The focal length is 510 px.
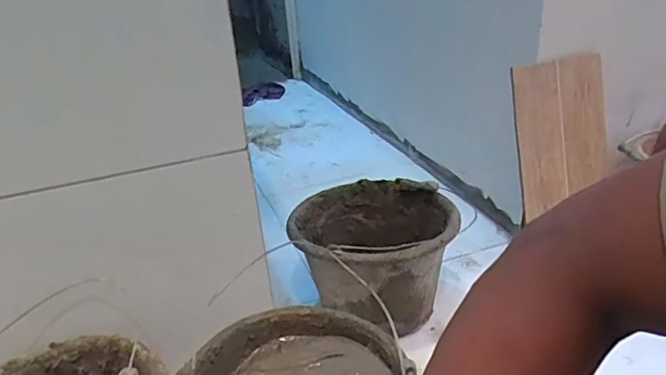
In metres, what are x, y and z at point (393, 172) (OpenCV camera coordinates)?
(0.187, -0.047, 1.566)

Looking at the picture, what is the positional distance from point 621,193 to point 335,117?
165.4cm

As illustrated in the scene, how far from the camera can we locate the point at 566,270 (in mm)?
258

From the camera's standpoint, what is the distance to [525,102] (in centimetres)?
93.4

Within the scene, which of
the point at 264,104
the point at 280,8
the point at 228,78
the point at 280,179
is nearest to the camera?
the point at 228,78

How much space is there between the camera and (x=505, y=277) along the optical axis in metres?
0.282

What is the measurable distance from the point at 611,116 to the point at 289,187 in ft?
2.661

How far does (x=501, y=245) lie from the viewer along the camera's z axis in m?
1.106

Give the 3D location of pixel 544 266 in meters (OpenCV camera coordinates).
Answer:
(0.110, 0.041, 0.266)

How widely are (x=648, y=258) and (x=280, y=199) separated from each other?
1.186m

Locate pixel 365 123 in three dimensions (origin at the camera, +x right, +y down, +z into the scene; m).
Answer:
(0.119, -0.234, 1.862)

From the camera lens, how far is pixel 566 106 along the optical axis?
37.13 inches

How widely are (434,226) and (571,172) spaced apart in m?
0.334

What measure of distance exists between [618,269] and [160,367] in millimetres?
499

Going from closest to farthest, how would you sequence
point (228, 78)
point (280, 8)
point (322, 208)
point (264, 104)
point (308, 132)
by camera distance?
point (228, 78), point (322, 208), point (308, 132), point (264, 104), point (280, 8)

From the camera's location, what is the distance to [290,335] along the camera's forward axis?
65.4 cm

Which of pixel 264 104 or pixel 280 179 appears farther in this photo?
pixel 264 104

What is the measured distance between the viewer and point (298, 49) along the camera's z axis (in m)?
2.519

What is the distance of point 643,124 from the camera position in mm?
1117

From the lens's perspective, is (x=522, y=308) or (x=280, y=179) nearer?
(x=522, y=308)

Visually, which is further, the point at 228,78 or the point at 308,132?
the point at 308,132

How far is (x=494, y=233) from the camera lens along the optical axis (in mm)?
1139

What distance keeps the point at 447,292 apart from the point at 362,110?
104.4 centimetres
